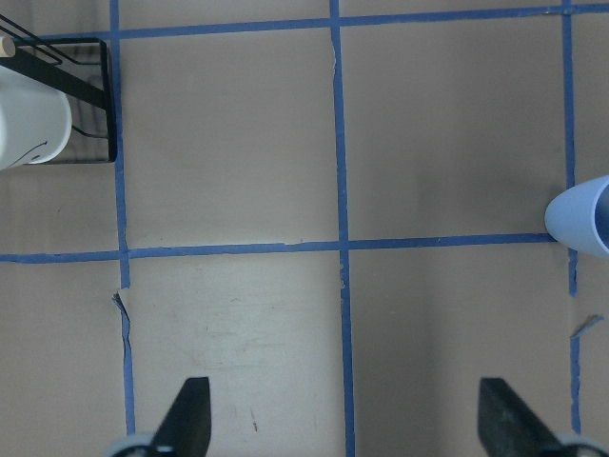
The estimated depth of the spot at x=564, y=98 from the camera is 0.463 meters.
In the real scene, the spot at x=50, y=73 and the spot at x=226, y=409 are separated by 0.371 meters, point to point.
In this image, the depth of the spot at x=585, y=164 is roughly 0.464 meters.
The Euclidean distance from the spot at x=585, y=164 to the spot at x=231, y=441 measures 0.483 meters.
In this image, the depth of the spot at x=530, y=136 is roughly 0.466 meters.
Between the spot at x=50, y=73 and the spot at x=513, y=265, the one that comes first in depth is the spot at x=50, y=73.
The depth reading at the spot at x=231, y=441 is 0.485 meters.
